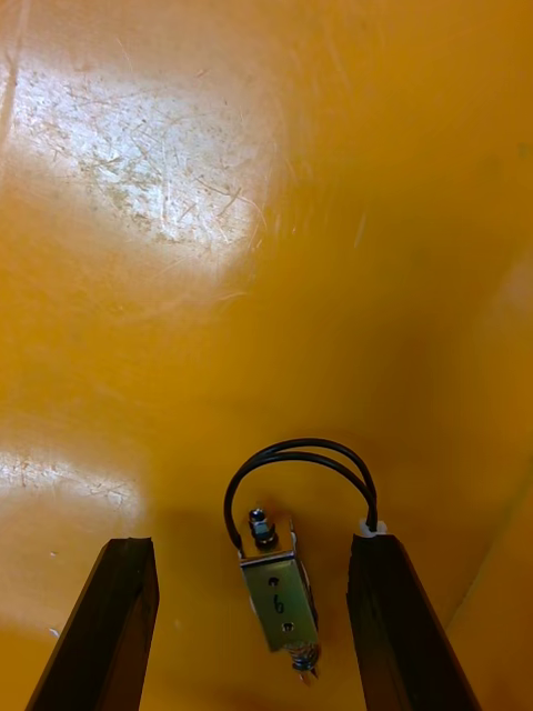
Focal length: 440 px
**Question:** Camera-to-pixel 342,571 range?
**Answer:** 12.4 centimeters

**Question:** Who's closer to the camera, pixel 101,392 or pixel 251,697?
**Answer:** pixel 101,392

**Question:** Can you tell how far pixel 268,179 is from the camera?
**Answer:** 10.1 centimeters

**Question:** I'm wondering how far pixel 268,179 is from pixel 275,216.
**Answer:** 0.8 centimeters

